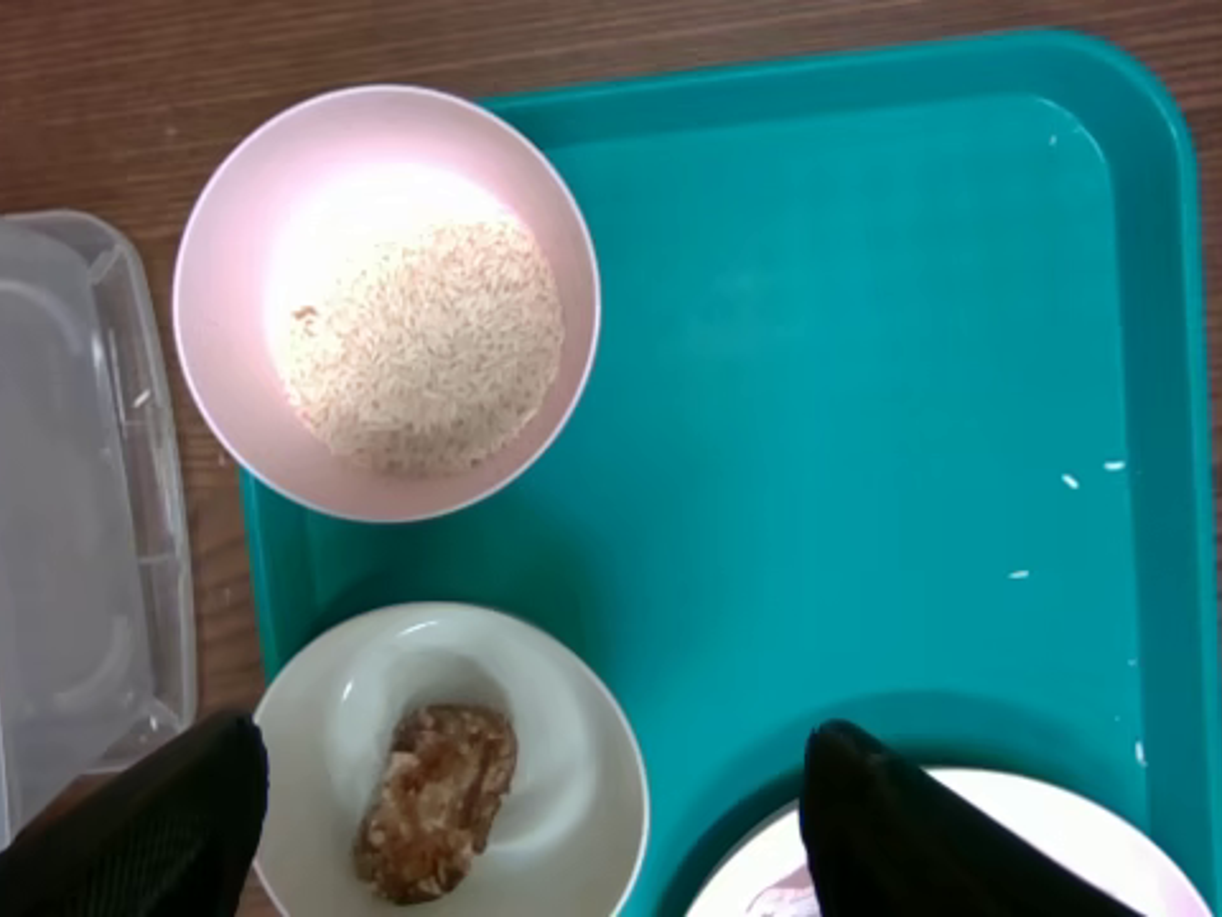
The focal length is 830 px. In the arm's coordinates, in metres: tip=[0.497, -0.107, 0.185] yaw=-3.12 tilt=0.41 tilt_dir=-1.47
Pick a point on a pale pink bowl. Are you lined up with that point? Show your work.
Pale pink bowl: at (362, 128)
Where the gripper would land: (553, 535)
Offset right in the image: about -0.054 m
Offset up in the image: about 0.120 m
Image right, in the arm's axes = (cos(yaw), sin(yaw)) = (cos(-3.12), sin(-3.12)) = (-1.000, -0.022)
Image up, in the arm's axes = (-sin(yaw), cos(yaw)) = (0.022, -1.000)
Move = offset right * image right + offset up * image up = -0.054 * (-1.000, -0.022) + 0.120 * (0.022, -1.000) = (0.057, -0.119) m
Goal = tip + move = (0.497, -0.107) + (0.057, -0.119) = (0.554, -0.226) m
Distance to move = sqrt(0.057^2 + (-0.119)^2) = 0.132 m
Lined up (within 0.02 m)? 0.132 >= 0.02, so no
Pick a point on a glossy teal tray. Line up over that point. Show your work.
Glossy teal tray: at (859, 510)
Where the gripper would land: (553, 535)
Offset right in the image: about 0.100 m
Offset up in the image: about 0.009 m
Image right, in the arm's axes = (cos(yaw), sin(yaw)) = (cos(-3.12), sin(-3.12)) = (-1.000, -0.022)
Image up, in the arm's axes = (-sin(yaw), cos(yaw)) = (0.022, -1.000)
Move = offset right * image right + offset up * image up = 0.100 * (-1.000, -0.022) + 0.009 * (0.022, -1.000) = (-0.100, -0.011) m
Goal = tip + move = (0.497, -0.107) + (-0.100, -0.011) = (0.397, -0.118) m
Distance to move = sqrt((-0.100)^2 + (-0.011)^2) = 0.101 m
Lined up already (within 0.02 m)? 0.101 >= 0.02, so no
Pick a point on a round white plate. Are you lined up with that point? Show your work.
Round white plate: at (1085, 839)
Where the gripper would land: (553, 535)
Offset right in the image: about 0.171 m
Offset up in the image: about -0.094 m
Image right, in the arm's axes = (cos(yaw), sin(yaw)) = (cos(-3.12), sin(-3.12)) = (-1.000, -0.022)
Image up, in the arm's axes = (-sin(yaw), cos(yaw)) = (0.022, -1.000)
Move = offset right * image right + offset up * image up = 0.171 * (-1.000, -0.022) + (-0.094) * (0.022, -1.000) = (-0.173, 0.090) m
Goal = tip + move = (0.497, -0.107) + (-0.173, 0.090) = (0.324, -0.017) m
Distance to move = sqrt((-0.173)^2 + 0.090^2) = 0.195 m
Lined up (within 0.02 m)? 0.195 >= 0.02, so no
